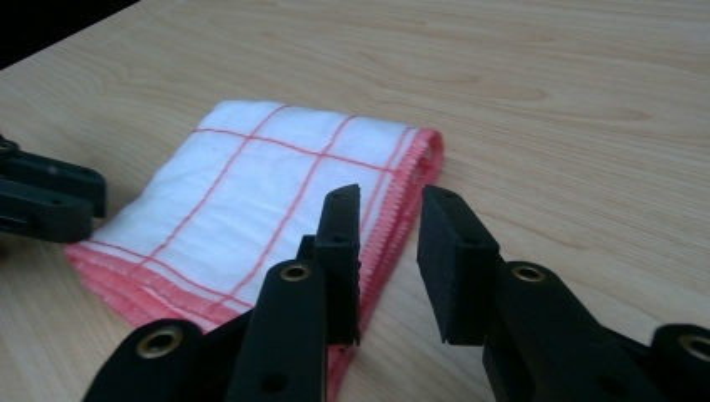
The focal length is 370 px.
I want to know how far pixel <571, 22> is from the camera. Round it.
Answer:
26 cm
I'd like the distance from the camera to pixel <633, 89>. Round it.
Answer:
20 cm
Which of pixel <705, 126> and pixel <320, 17> is at the greater distance from the camera?
Answer:
pixel <320, 17>
depth check: pixel <210, 322> beyond pixel <499, 166>?
Answer:
no
